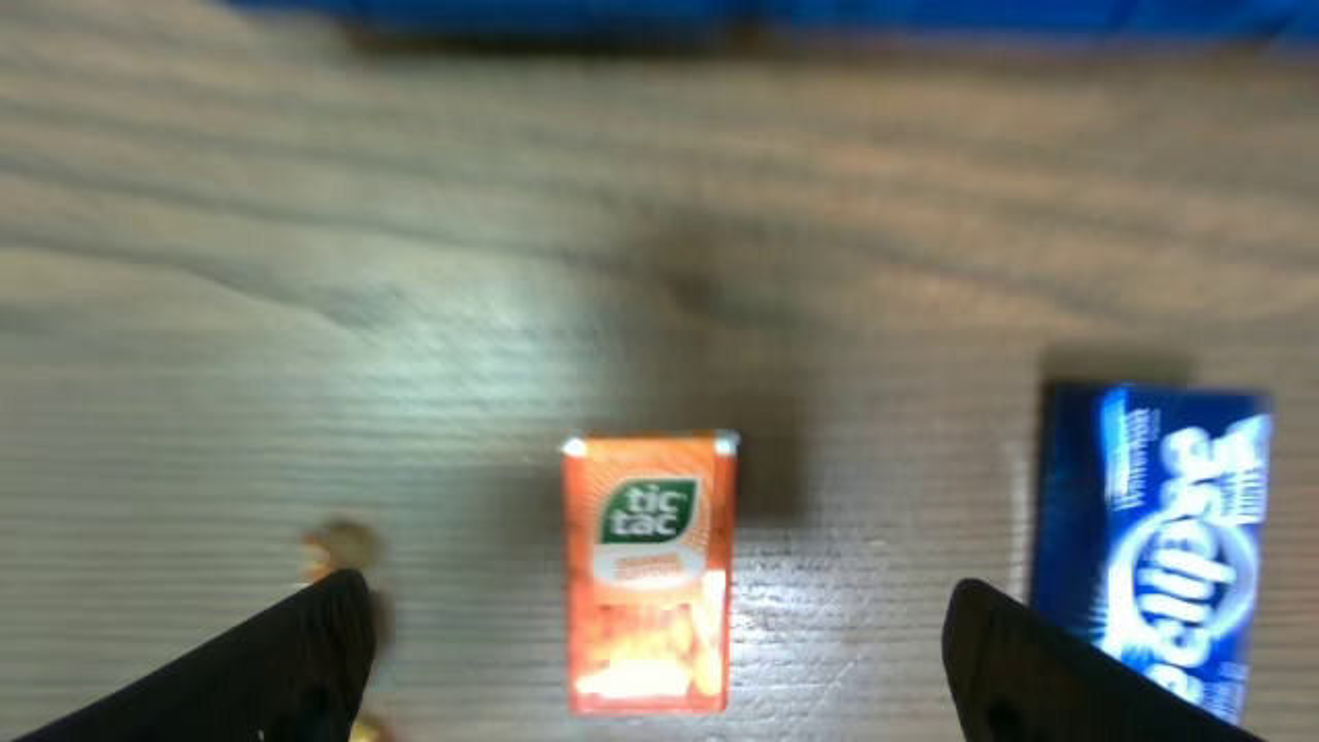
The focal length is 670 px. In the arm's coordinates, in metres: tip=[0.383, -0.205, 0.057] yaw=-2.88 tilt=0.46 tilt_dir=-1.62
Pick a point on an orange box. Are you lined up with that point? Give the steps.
Orange box: at (648, 485)
Spot straight below the gripper: (627, 530)
Gap right in the picture ≈ 0.005 m
Gap up in the picture ≈ 0.010 m
Picture right, in the arm's axes = (cos(yaw), sin(yaw)) = (cos(-2.88), sin(-2.88)) = (-0.966, -0.259)
Picture up, in the arm's axes = (-sin(yaw), cos(yaw)) = (0.259, -0.966)
Move = gap right · picture right + gap up · picture up = 0.005 · (-0.966, -0.259) + 0.010 · (0.259, -0.966) = (-0.002, -0.011) m
Target = tip + move = (0.383, -0.205) + (-0.002, -0.011) = (0.381, -0.216) m
Distance to move = √((-0.002)² + (-0.011)²) = 0.011 m
Lined up (within 0.02 m)? 0.011 < 0.02, so yes
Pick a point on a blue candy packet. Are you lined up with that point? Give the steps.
Blue candy packet: at (1157, 450)
Spot straight below the gripper: (627, 530)
Gap right in the picture ≈ 0.115 m
Gap up in the picture ≈ 0.019 m
Picture right, in the arm's axes = (cos(yaw), sin(yaw)) = (cos(-2.88), sin(-2.88)) = (-0.966, -0.259)
Picture up, in the arm's axes = (-sin(yaw), cos(yaw)) = (0.259, -0.966)
Move = gap right · picture right + gap up · picture up = 0.115 · (-0.966, -0.259) + 0.019 · (0.259, -0.966) = (-0.106, -0.048) m
Target = tip + move = (0.383, -0.205) + (-0.106, -0.048) = (0.277, -0.253) m
Distance to move = √((-0.106)² + (-0.048)²) = 0.116 m
Lined up (within 0.02 m)? 0.116 ≥ 0.02, so no
